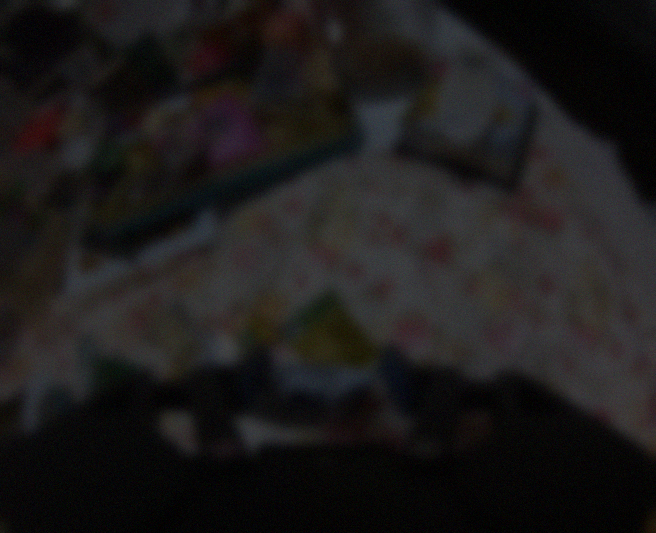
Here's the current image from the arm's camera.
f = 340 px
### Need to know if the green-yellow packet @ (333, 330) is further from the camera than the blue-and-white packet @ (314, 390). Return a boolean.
True

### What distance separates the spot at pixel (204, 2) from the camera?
47.0 cm.

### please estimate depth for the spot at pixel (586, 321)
21.1 cm.

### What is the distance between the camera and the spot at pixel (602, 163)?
26.0 cm.

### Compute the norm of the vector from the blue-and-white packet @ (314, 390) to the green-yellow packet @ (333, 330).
12.2 cm.

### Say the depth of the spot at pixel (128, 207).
29.5 cm.

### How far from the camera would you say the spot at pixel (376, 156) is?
30.2 cm.

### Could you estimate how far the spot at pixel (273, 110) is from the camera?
31.8 cm.

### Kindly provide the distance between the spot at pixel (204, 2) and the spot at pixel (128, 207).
46.8 cm.

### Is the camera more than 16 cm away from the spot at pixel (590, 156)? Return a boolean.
True

